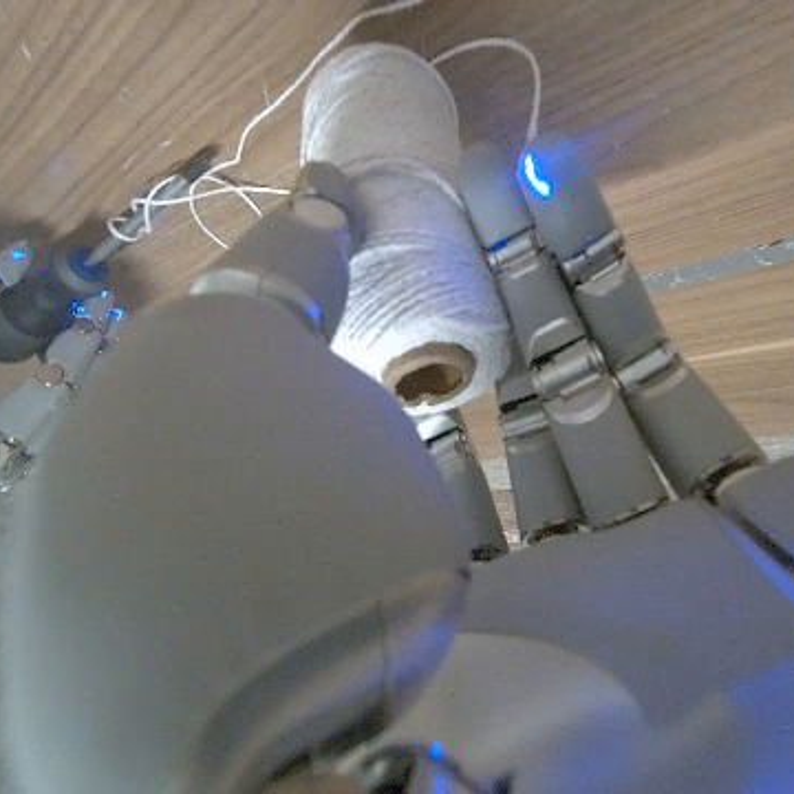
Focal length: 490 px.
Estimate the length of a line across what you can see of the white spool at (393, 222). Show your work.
Real size ≈ 10.9 cm
Endpoints: (351, 47), (438, 409)
Size in the image = √((438 - 351)² + (409 - 47)²) = 372 px
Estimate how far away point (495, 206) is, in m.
0.122
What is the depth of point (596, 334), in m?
0.112
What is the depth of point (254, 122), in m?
0.219
